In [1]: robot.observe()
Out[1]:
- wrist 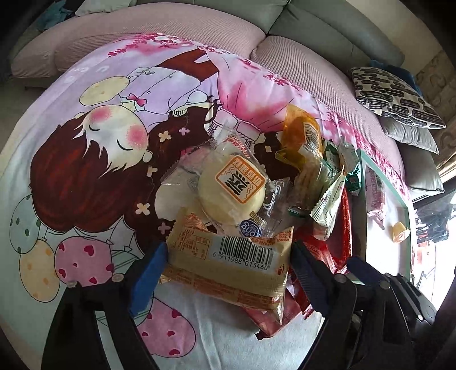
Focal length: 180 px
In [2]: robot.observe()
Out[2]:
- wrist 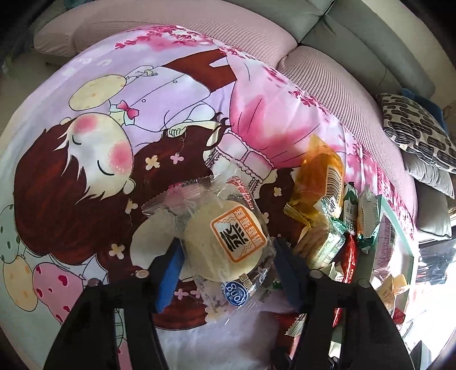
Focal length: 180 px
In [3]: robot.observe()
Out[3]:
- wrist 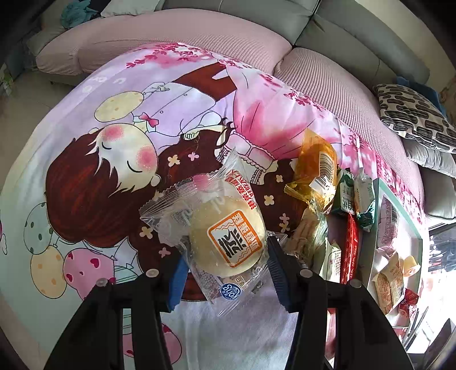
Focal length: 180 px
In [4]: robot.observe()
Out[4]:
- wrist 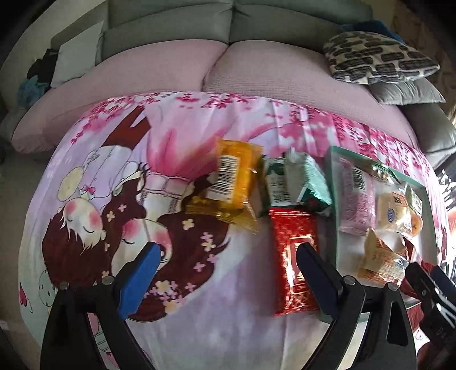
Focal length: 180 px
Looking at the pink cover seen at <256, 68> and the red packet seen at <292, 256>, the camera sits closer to the red packet.
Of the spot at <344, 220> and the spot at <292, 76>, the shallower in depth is the spot at <344, 220>.
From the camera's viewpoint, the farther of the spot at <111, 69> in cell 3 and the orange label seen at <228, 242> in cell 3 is the spot at <111, 69> in cell 3.
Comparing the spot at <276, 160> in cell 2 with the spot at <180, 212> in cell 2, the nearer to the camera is the spot at <180, 212> in cell 2.
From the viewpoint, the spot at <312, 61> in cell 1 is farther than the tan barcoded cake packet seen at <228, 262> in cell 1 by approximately thirty-three centimetres.
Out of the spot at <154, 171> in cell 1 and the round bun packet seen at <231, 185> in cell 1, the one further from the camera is the spot at <154, 171> in cell 1.
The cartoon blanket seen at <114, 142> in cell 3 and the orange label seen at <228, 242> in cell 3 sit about sixteen centimetres from each other.
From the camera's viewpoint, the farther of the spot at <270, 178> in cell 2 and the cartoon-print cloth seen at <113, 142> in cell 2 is the spot at <270, 178> in cell 2.
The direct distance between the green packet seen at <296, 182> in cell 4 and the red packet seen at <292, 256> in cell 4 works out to seven centimetres.
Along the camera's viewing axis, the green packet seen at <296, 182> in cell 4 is sixteen centimetres out.
